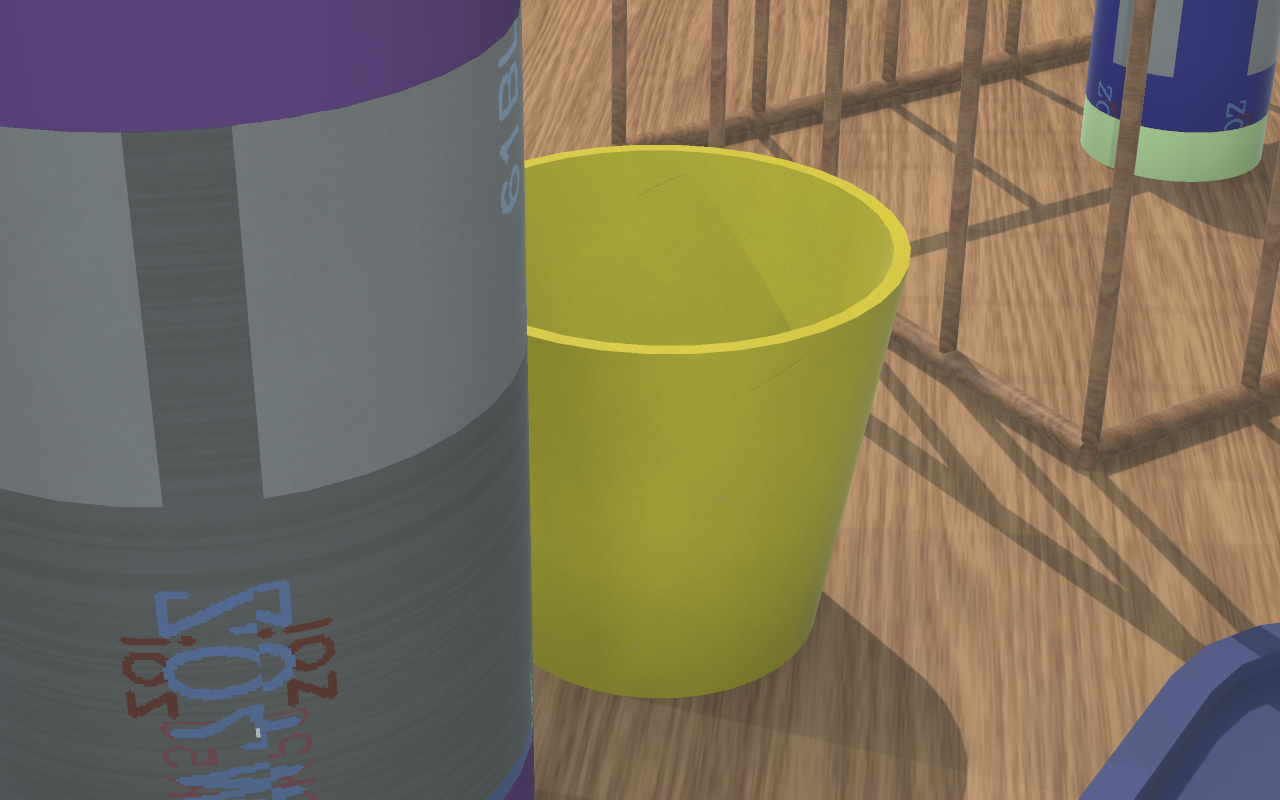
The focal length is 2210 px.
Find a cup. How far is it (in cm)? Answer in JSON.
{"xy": [694, 440], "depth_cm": 37.3}
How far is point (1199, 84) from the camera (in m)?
0.612
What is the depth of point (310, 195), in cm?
25.4
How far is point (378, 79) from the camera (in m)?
0.253
